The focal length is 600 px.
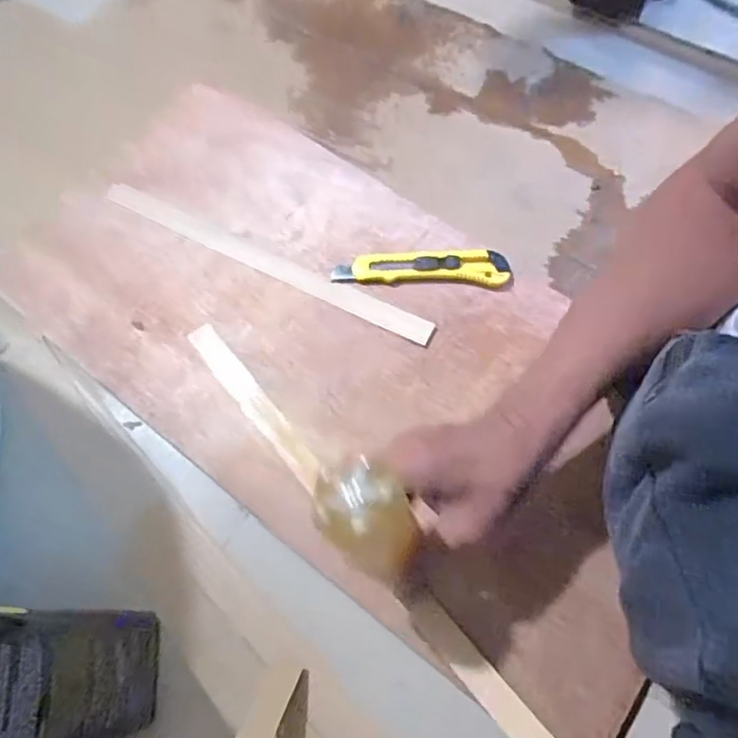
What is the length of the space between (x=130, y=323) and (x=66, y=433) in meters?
0.111

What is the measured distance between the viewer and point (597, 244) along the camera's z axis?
585 millimetres

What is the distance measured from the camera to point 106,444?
0.514 meters

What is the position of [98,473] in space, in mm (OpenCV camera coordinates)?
(-232, 90, 510)

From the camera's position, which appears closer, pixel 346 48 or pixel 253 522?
pixel 253 522

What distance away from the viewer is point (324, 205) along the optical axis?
59.5 centimetres

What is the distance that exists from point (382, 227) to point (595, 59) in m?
0.338

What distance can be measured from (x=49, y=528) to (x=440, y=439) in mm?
340

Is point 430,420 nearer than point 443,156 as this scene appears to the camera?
Yes

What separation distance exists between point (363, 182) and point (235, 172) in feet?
0.429

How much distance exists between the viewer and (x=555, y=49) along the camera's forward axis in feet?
2.234

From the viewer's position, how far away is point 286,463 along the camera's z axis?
491 mm

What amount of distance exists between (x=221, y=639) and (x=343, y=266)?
0.336 m

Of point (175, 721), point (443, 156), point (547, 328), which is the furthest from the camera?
point (443, 156)

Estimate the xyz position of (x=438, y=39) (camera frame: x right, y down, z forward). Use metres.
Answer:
(0.080, -0.383, 0.693)

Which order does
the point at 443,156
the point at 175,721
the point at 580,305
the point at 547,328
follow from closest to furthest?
the point at 580,305 < the point at 175,721 < the point at 547,328 < the point at 443,156

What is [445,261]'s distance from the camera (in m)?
0.553

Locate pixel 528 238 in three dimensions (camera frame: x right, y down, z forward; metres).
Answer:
(0.160, -0.130, 0.596)

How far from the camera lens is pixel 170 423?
0.498m

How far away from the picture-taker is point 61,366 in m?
0.538

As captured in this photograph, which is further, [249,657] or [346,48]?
[346,48]

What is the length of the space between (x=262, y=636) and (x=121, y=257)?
363 millimetres

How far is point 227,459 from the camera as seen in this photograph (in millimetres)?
491
